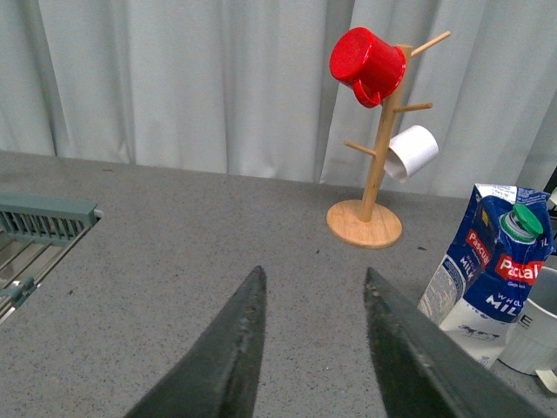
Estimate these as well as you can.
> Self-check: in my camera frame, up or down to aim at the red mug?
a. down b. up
b
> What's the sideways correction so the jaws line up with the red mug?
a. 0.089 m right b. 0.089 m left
a
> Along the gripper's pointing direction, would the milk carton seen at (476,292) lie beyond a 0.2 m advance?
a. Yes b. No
b
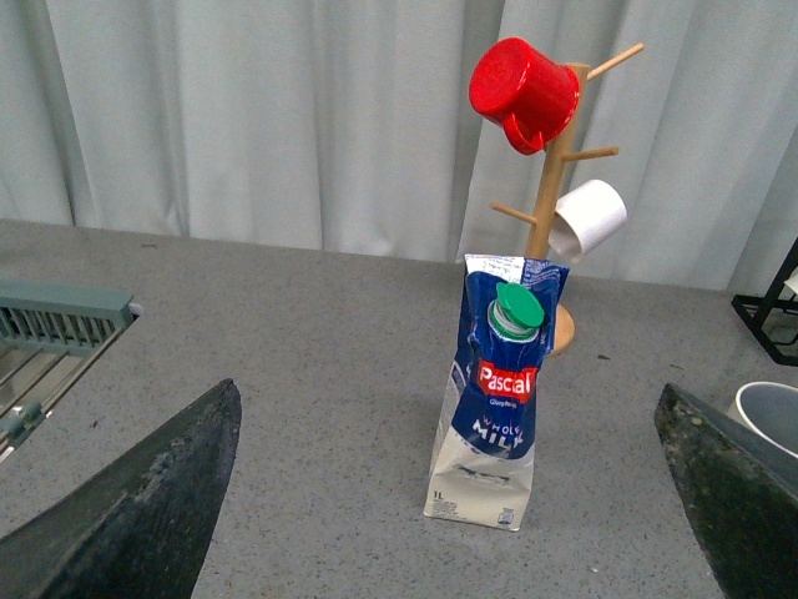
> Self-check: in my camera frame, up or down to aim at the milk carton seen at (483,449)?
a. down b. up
a
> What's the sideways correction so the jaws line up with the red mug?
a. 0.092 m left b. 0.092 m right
b
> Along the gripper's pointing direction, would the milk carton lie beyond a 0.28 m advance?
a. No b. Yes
a
